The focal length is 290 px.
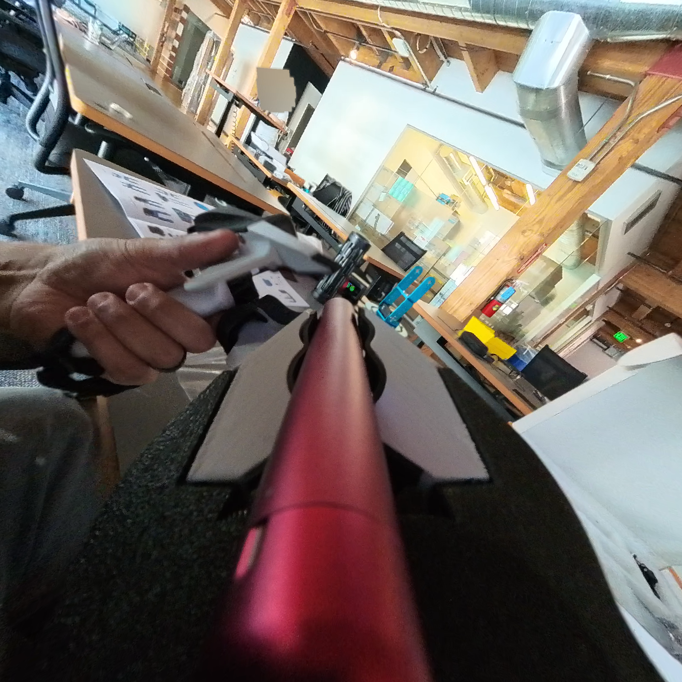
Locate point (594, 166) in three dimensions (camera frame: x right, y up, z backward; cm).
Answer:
(186.8, 129.2, -211.2)

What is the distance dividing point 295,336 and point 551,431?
546mm

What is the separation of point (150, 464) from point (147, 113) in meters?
1.635

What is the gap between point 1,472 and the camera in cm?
28.1

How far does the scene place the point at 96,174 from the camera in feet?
1.690

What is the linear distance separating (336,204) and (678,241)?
5650 mm

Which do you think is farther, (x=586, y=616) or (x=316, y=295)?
(x=316, y=295)

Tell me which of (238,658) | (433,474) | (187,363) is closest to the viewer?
(238,658)

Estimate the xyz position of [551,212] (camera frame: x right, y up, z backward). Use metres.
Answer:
(1.705, 1.041, -2.314)

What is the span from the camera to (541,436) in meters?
0.495

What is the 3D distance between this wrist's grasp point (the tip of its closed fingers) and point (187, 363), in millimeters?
240

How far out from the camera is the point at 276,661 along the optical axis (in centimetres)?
3.8

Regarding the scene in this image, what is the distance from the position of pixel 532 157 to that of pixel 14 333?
200.50 inches

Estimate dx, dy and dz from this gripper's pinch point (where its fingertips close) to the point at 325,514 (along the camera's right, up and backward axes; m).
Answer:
(-0.002, -0.043, 0.107)

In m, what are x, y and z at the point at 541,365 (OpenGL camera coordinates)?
(1.595, -0.193, -2.272)

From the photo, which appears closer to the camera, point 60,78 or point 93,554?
point 93,554

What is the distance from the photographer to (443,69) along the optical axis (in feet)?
15.232

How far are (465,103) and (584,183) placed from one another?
126.34 inches

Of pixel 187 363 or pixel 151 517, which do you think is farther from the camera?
pixel 187 363

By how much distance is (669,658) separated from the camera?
28.7 cm

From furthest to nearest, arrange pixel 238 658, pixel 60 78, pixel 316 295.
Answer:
pixel 60 78
pixel 316 295
pixel 238 658

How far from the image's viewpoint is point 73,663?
0.124 feet

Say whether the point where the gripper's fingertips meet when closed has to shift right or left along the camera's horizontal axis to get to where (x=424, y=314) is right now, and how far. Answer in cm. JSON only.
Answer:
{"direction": "right", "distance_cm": 44.1}

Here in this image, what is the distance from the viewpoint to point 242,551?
0.157 feet

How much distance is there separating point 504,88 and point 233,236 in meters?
5.707

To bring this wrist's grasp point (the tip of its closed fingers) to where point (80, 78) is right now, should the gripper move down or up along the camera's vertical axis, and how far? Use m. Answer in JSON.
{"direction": "up", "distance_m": 0.858}

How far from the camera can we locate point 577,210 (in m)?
2.293
